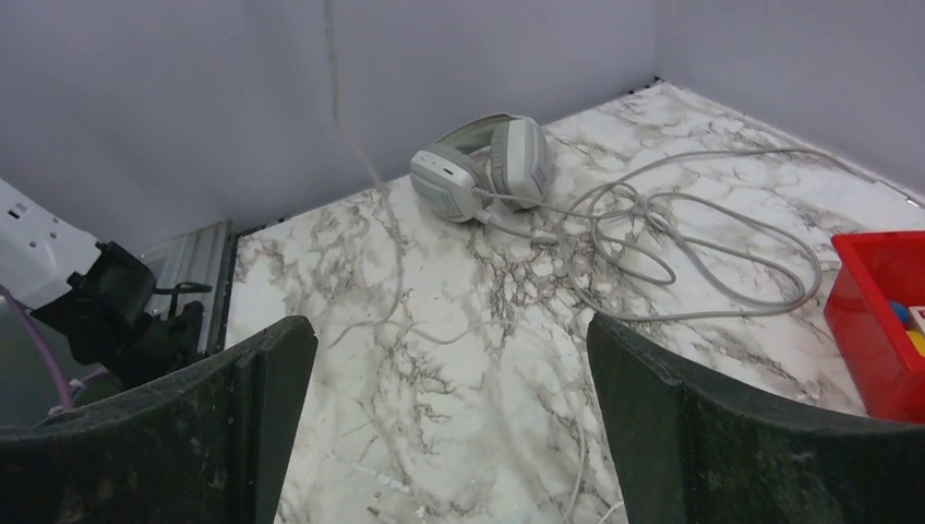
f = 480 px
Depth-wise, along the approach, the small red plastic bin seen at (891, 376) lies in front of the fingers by 2 inches.
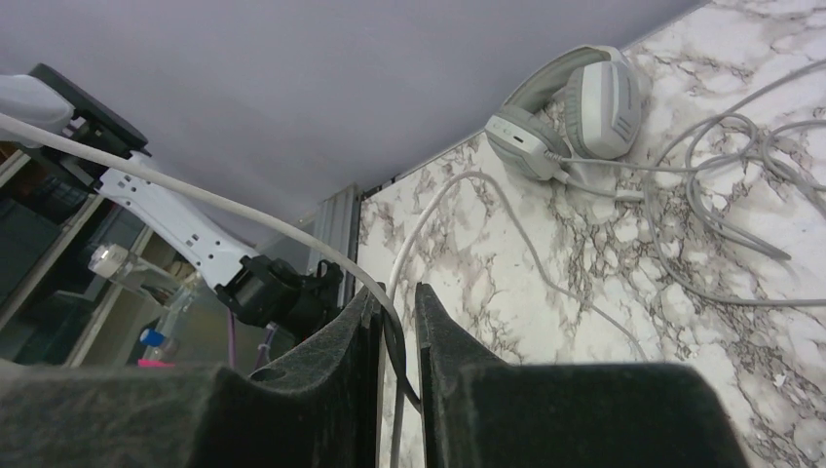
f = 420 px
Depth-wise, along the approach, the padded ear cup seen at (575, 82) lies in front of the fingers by 13 inches.
